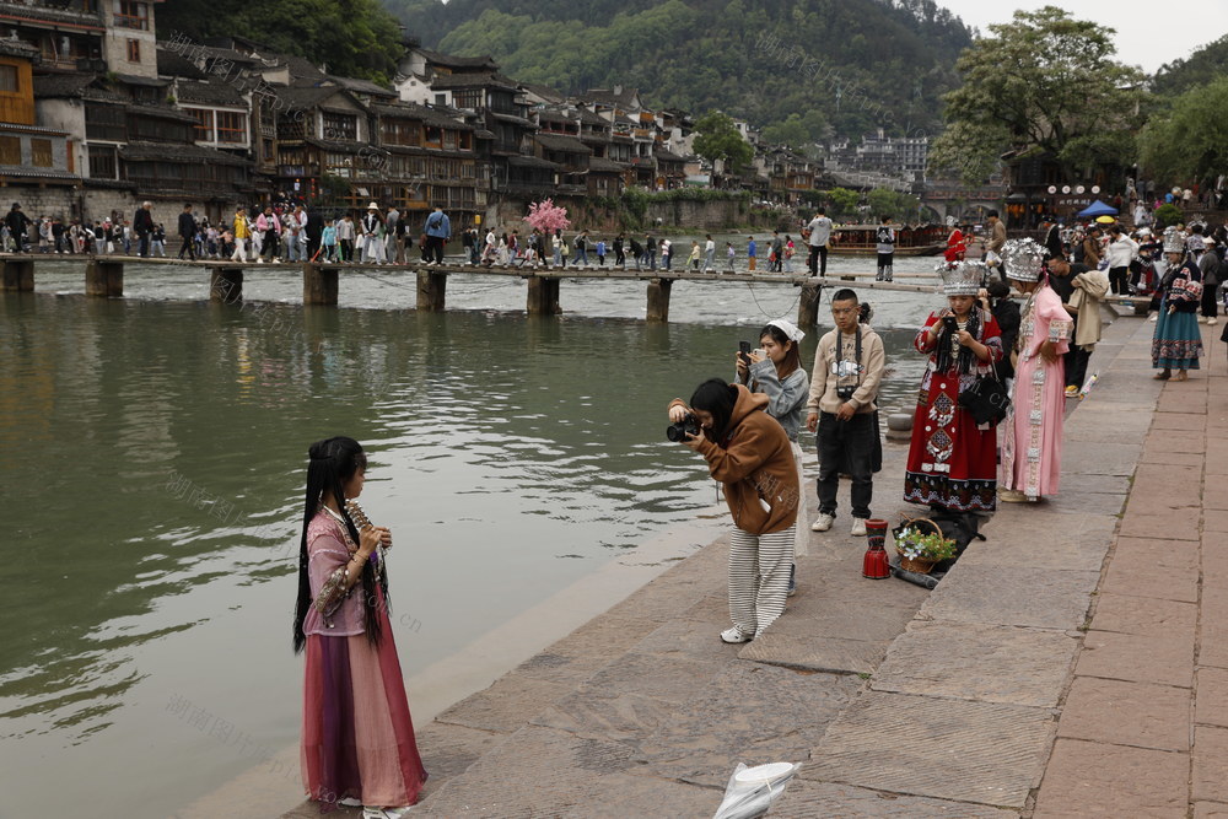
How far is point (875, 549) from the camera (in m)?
7.195
